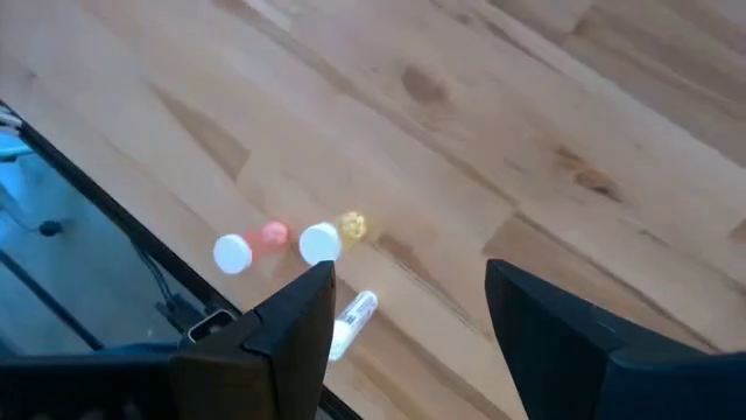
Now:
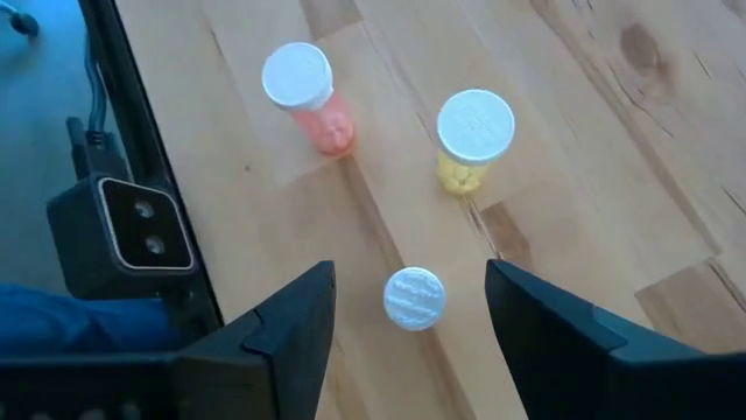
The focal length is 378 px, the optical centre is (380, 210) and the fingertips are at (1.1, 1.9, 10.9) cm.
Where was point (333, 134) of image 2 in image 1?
[276, 239]
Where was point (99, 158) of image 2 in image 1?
[181, 315]
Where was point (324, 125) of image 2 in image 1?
[268, 236]
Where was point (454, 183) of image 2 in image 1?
[352, 234]
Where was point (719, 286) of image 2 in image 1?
[525, 225]
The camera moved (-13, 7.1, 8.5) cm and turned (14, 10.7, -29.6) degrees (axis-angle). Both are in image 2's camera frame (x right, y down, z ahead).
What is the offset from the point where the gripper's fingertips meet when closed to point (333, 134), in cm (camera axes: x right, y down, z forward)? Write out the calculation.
Same point in image 1: (276, 239)
Lens distortion: small
Corrected for the turn = (276, 239) rotated by (-14, -10.7, 29.6) degrees = (167, 255)
Parallax in x = 167 - 333 = -166 px
Pixels from centre = 167 - 380 = -213 px
Depth = (focal length * move right - pixels from centre * move ahead) / parallax = (378 * (-13) - (-213) * 8.5) / (-166) = (-4914 - (-1810.5)) / (-166) = -3103.5 / (-166) = 18.7 cm
Right of the camera = (x - centre x) * depth / focal length = (333 - 380) * 18.7 / 378 = -2.3 cm
Down from the camera = (y - centre y) * depth / focal length = (134 - 210) * 18.7 / 378 = -3.8 cm
Offset = (right, down, depth) - fingertips = (-2.3, -3.8, 18.7) - (1.1, 1.9, 10.9) = (-3.4, -5.7, 7.8) cm
If I closed now, would that point be between the fingertips? no
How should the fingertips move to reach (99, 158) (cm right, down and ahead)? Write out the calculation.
Same point in image 1: (181, 315)
Lens distortion: small
Corrected for the turn = (181, 315) rotated by (-14, -10.7, 29.6) degrees = (3, 279)
Parallax in y = 279 - 158 = 121 px
Pixels from centre = 279 - 210 = 69 px
Depth = (focal length * move down - pixels from centre * move ahead) / parallax = (378 * 7.1 - 69 * 8.5) / 121 = (2683.8 - 586.5) / 121 = 2097.3 / 121 = 17.3 cm
Right of the camera = (x - centre x) * depth / focal length = (99 - 380) * 17.3 / 378 = -12.9 cm
Down from the camera = (y - centre y) * depth / focal length = (158 - 210) * 17.3 / 378 = -2.4 cm
Offset = (right, down, depth) - fingertips = (-12.9, -2.4, 17.3) - (1.1, 1.9, 10.9) = (-14.0, -4.3, 6.4) cm
If I closed now, would that point be between the fingertips? no
